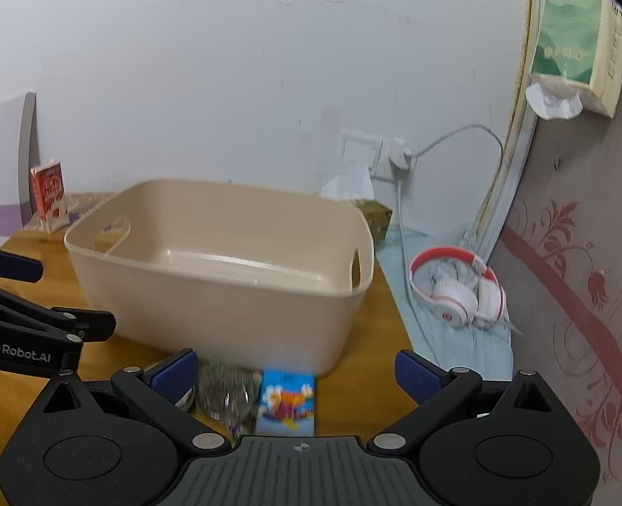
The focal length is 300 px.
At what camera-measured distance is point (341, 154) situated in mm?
640

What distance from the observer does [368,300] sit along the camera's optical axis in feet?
1.40

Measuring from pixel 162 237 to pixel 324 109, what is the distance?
405 millimetres

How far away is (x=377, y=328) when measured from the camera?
37.4cm

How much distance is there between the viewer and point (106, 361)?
0.843ft

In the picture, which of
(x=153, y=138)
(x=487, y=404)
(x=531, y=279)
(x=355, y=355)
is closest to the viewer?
(x=487, y=404)

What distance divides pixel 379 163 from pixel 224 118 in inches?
13.62

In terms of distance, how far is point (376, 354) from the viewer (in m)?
0.34

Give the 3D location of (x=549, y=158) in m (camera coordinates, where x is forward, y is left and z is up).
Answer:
(0.499, -0.518, 0.218)

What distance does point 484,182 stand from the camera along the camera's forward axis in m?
0.67

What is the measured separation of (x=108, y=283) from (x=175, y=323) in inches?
2.86

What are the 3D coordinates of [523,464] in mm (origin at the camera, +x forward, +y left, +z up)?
(39, -43, -40)

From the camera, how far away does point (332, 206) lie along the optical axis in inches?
15.49

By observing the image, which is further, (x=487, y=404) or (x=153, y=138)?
(x=153, y=138)

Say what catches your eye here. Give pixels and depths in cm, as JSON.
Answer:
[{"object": "pale blue cloth", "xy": [468, 345], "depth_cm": 48.7}, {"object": "blue carton", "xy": [287, 399], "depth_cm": 24.4}]

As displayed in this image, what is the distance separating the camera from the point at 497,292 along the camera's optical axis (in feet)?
1.58

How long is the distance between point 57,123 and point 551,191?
3.829 ft
